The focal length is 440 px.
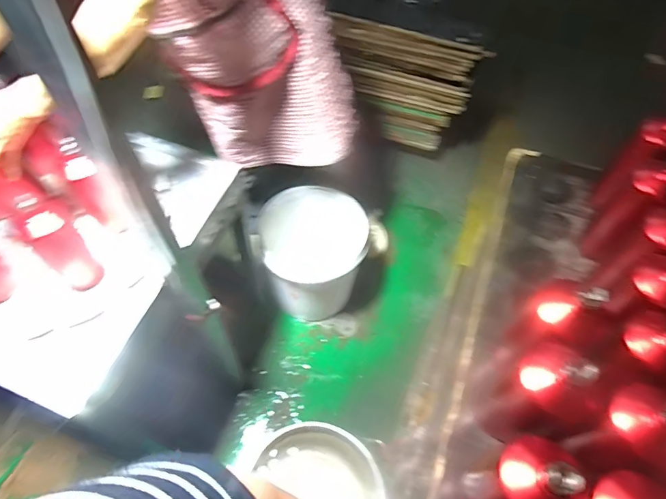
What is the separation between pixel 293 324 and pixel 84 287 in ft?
2.562

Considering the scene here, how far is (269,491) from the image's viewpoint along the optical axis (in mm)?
333

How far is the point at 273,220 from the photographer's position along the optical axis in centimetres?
128.0

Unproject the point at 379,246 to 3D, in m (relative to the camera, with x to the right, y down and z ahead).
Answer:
(0.165, -0.011, 1.606)

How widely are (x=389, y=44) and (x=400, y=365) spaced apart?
3.504 feet

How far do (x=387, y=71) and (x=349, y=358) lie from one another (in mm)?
970

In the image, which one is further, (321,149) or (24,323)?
(321,149)

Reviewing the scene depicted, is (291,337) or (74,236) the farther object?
(291,337)

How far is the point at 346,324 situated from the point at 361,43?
94.7 cm

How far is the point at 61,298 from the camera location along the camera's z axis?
0.743 meters

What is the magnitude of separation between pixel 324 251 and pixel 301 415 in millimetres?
518

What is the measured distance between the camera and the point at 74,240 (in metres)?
0.788

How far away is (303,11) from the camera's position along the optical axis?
0.852 metres

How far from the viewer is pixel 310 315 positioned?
1443 millimetres

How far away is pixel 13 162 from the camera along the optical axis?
0.688 meters

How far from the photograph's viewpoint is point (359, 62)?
1.520 m

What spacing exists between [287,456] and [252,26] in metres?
1.005

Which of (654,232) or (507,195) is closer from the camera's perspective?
(654,232)

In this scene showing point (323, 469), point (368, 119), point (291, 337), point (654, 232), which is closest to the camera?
point (654, 232)

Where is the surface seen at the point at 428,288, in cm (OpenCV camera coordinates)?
(32.5, 13.2, 152.2)

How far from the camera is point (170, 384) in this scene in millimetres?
855

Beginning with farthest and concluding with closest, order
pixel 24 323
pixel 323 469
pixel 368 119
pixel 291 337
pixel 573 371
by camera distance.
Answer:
pixel 368 119 → pixel 291 337 → pixel 323 469 → pixel 24 323 → pixel 573 371

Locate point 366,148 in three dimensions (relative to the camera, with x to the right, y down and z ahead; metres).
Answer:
(0.121, -0.367, 1.607)
